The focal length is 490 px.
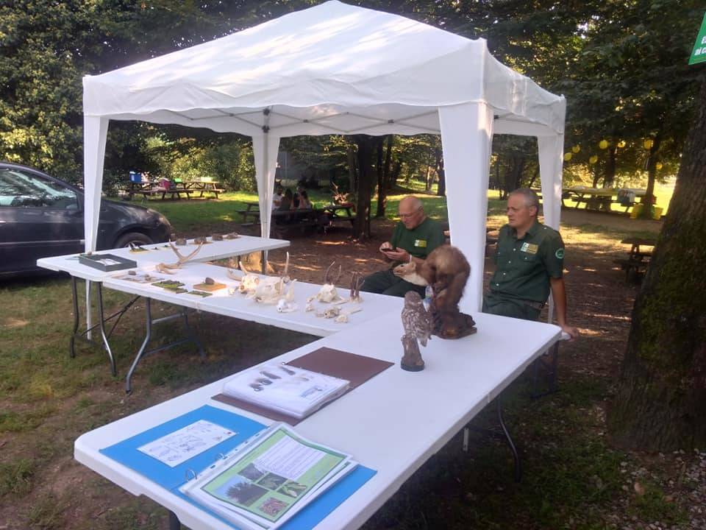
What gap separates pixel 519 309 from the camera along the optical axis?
338 cm

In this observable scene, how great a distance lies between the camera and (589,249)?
10.6m

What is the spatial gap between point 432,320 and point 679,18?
5333 millimetres

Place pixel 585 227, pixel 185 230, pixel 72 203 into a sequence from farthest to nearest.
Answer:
pixel 585 227
pixel 185 230
pixel 72 203

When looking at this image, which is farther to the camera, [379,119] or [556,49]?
[556,49]

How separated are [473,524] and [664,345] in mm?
1410

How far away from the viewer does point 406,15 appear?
793cm

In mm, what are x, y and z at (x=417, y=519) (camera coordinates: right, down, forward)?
(308, 1217, 2357)

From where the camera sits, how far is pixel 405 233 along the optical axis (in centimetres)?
411

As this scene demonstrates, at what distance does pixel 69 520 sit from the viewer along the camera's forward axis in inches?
93.0

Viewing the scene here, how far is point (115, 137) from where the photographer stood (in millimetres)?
9609

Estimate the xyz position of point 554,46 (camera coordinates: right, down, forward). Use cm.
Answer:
(342, -371, 837)

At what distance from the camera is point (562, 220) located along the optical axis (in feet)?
53.4

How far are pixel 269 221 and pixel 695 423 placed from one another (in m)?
4.81

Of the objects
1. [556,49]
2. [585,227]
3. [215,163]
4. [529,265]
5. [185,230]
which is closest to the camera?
[529,265]

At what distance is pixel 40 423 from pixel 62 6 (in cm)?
871

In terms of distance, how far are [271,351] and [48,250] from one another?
3620 millimetres

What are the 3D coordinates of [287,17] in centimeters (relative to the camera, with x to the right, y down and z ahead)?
(-59, -224, 445)

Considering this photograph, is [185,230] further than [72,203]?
Yes

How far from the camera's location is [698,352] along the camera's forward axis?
2.63 meters

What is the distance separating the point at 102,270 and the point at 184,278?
0.65 metres

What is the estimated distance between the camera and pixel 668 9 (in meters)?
5.39

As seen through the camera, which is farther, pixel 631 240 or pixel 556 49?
pixel 556 49
